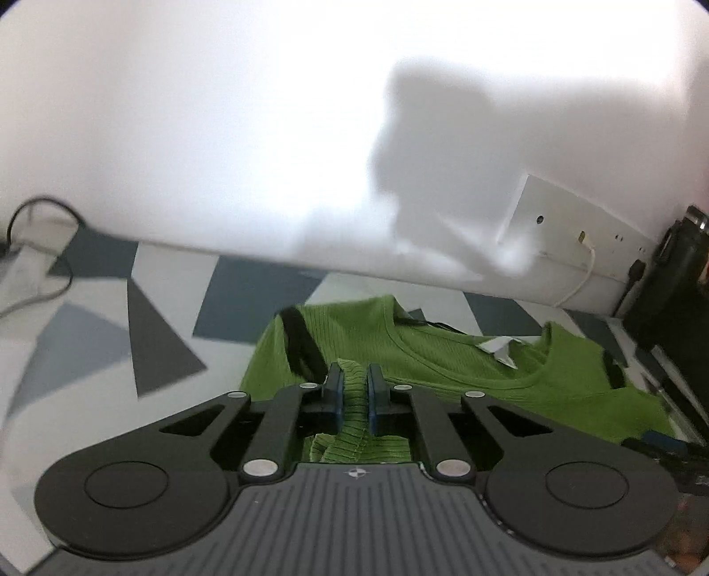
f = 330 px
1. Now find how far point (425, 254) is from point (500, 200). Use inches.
4.1 inches
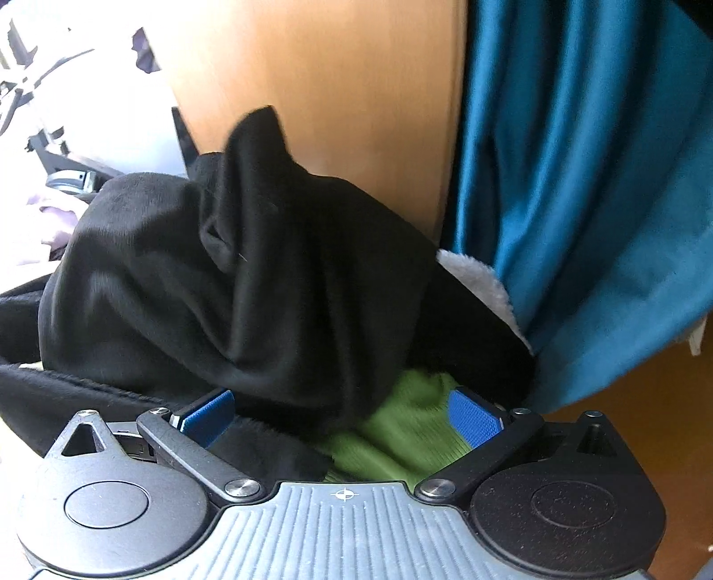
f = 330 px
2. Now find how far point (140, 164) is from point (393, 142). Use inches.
31.2 inches
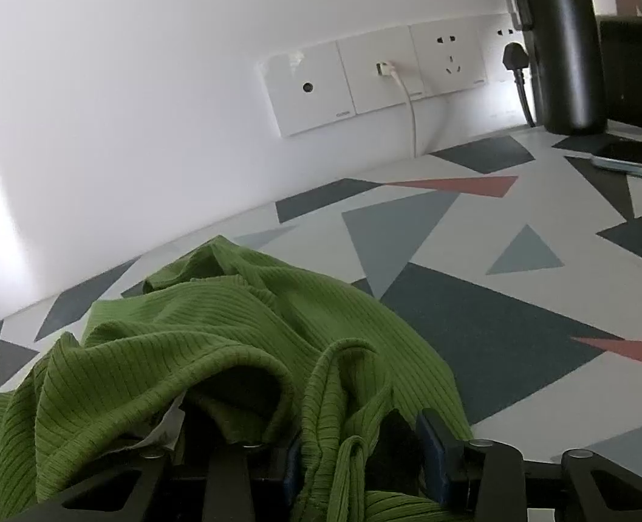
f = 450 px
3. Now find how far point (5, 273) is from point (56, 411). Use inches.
19.3 inches
